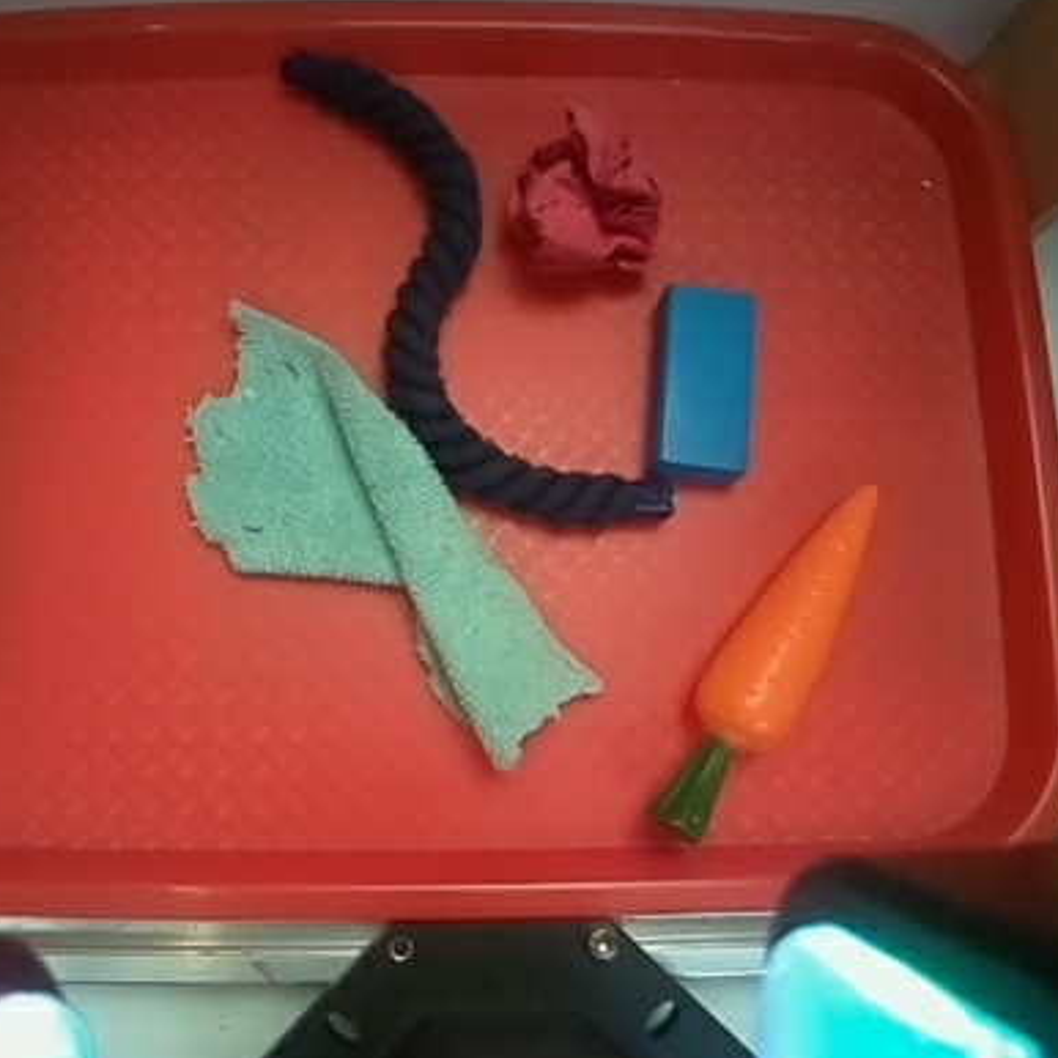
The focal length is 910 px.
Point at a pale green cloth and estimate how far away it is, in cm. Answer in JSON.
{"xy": [360, 522], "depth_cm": 30.4}
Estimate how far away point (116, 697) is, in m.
0.302
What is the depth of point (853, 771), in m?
0.301
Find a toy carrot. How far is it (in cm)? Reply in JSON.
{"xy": [782, 648], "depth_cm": 29.0}
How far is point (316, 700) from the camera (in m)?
0.303
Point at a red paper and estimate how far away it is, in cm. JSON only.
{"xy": [585, 204], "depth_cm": 30.2}
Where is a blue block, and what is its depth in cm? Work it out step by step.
Location: (703, 382)
Endpoints: (699, 484), (710, 289)
Apparent size = sqrt((710 - 699)**2 + (484 - 289)**2) = 195 px
True size ~ 6.8 cm
Depth = focal length * true size / apparent size = 910 * 6.8 / 195 = 31.7 cm
